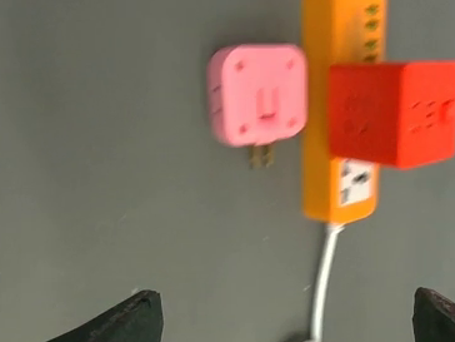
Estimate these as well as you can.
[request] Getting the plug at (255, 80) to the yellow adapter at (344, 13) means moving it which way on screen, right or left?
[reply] Right
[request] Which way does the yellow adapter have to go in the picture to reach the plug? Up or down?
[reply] Down
